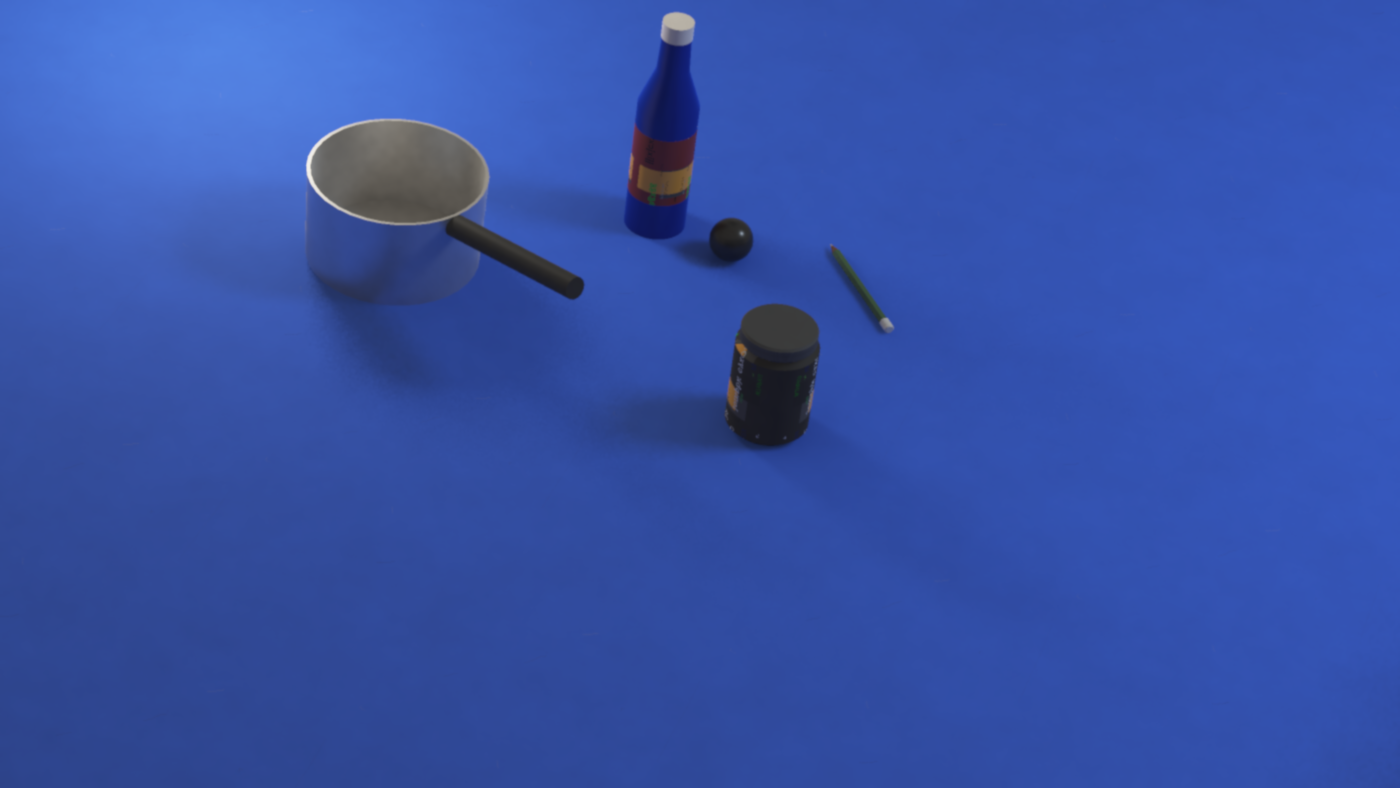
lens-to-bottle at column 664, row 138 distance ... 11.7 ft
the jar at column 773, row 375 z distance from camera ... 11.0 ft
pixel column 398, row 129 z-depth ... 11.8 ft
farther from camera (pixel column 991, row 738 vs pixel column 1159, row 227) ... pixel column 1159, row 227
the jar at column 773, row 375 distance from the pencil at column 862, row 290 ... 0.9 ft
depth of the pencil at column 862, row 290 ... 11.8 ft
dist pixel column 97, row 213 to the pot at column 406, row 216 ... 1.0 ft
